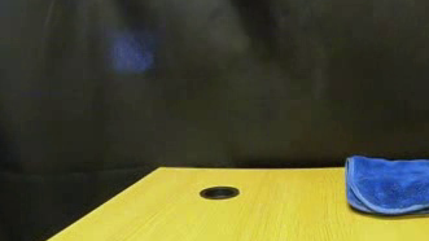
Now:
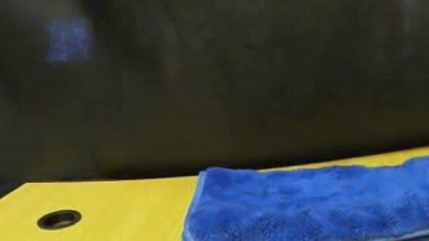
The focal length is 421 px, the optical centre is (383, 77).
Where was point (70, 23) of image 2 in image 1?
[231, 39]
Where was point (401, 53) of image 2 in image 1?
out of view
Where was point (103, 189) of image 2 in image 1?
[245, 174]
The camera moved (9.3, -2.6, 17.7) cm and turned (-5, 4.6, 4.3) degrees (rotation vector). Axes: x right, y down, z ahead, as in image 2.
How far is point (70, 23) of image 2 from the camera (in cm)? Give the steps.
Match in image 1: (231, 39)
Lens distortion: too large to triangulate
Depth ≈ 39.6 cm
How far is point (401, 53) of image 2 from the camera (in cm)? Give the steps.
Match in image 1: out of view, so can't triangulate
Depth ≈ 49.2 cm
